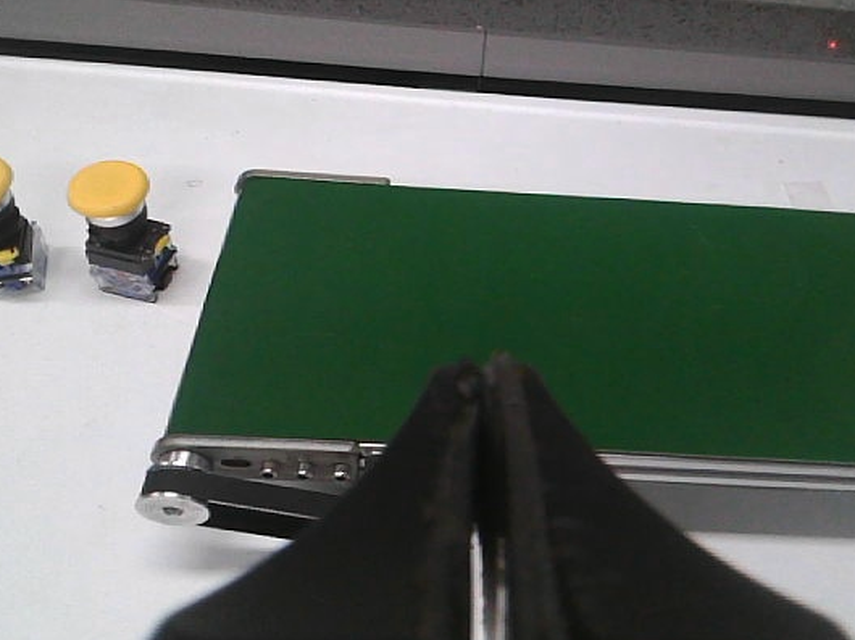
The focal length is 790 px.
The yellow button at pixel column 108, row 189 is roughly 1.5 inches across.
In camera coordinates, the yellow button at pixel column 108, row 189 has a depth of 15.4 inches.
